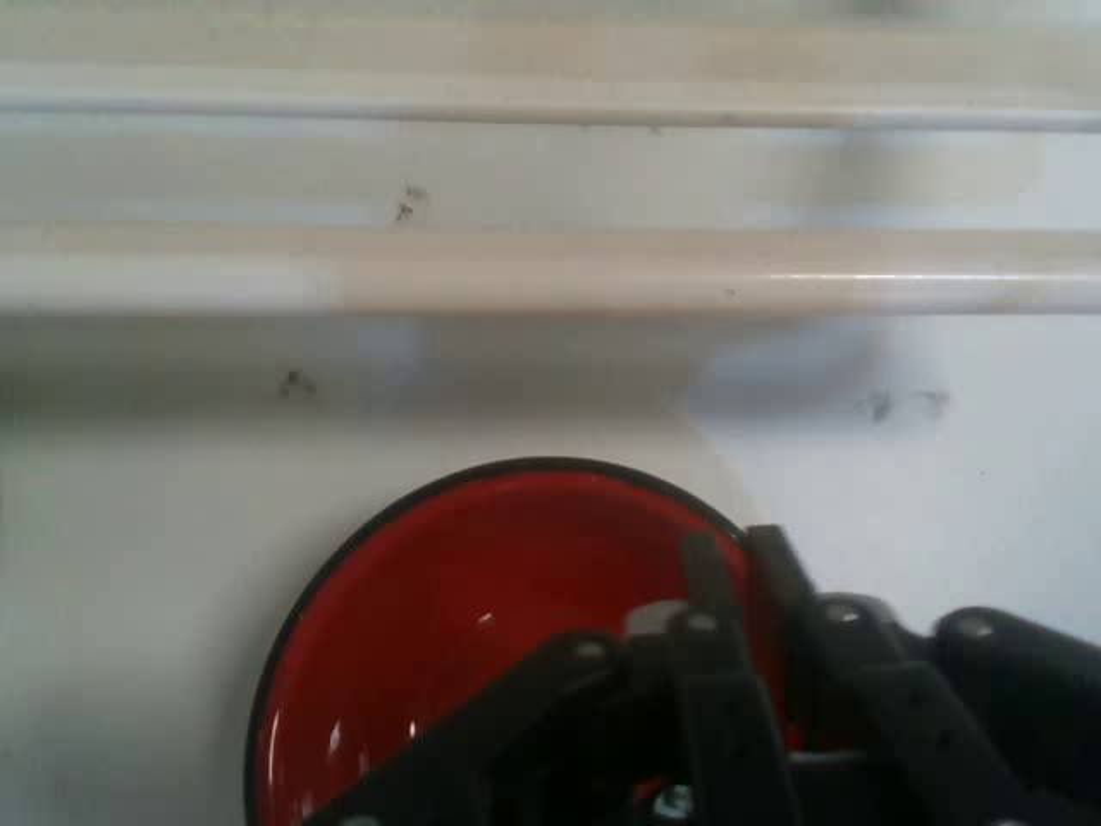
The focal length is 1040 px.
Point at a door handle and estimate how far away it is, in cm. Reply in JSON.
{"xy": [551, 272], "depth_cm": 22.5}
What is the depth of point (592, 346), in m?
0.355
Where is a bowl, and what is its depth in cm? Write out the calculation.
Position in the image: (480, 637)
Edge pixels: (252, 712), (681, 490)
Size in the image = sqrt((681 - 252)^2 + (712 - 490)^2) = 483 px
True size ≈ 13.2 cm
Depth = focal length * true size / size in the image = 1040 * 13.2 / 483 = 28.4 cm
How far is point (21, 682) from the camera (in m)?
0.316
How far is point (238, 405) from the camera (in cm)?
33.9
